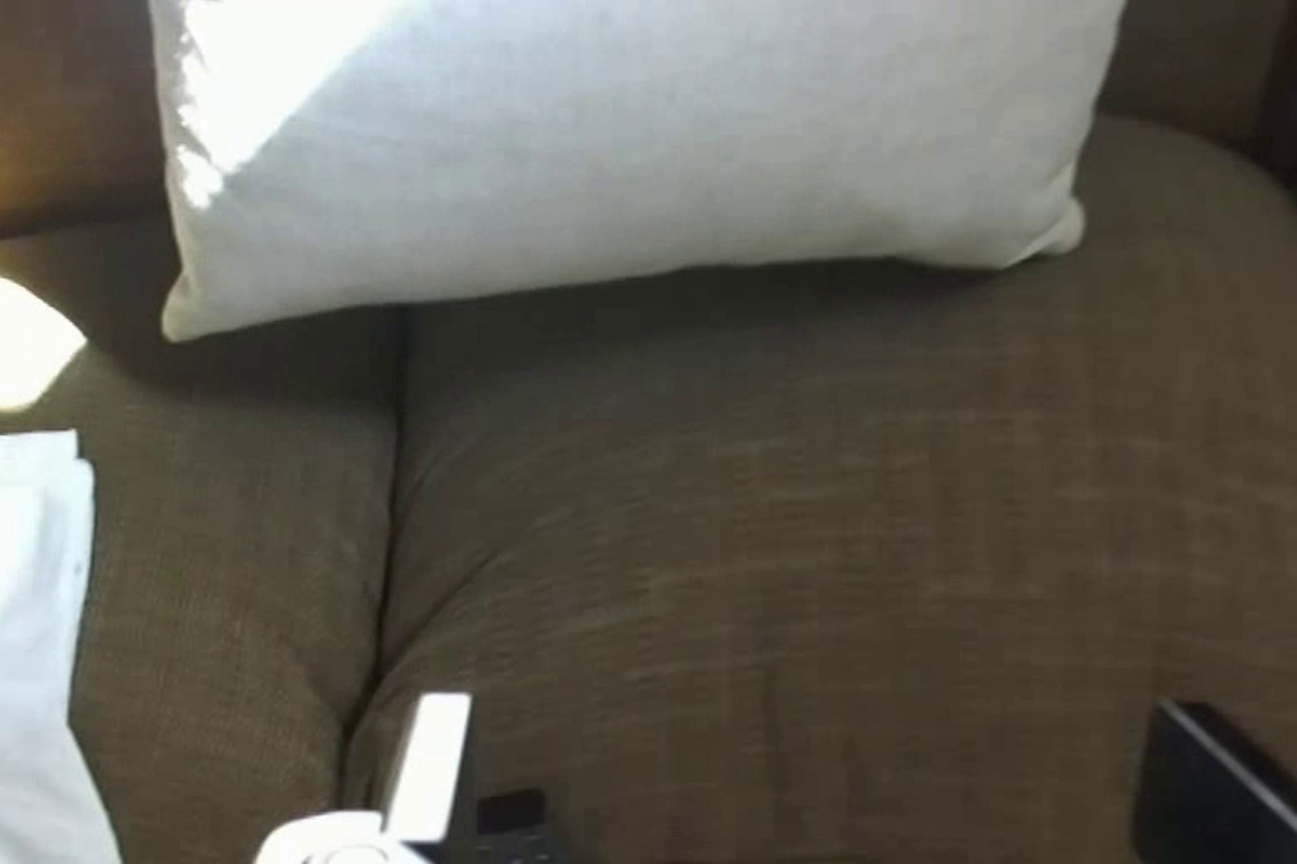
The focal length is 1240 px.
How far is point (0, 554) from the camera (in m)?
0.609
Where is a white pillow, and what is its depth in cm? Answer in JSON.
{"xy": [434, 149], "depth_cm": 47.6}
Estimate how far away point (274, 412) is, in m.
0.686
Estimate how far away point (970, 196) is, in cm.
54.4
